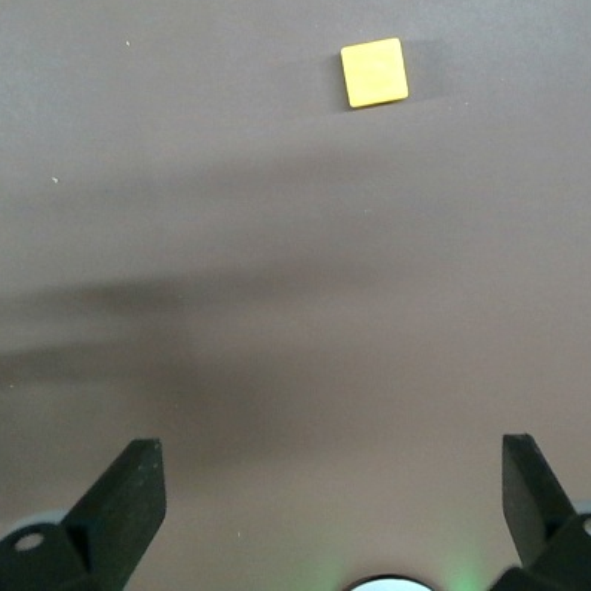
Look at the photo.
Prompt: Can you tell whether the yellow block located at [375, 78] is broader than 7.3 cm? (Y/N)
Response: N.

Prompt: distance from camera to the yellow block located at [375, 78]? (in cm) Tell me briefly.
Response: The range from the camera to the yellow block located at [375, 78] is 49 cm.

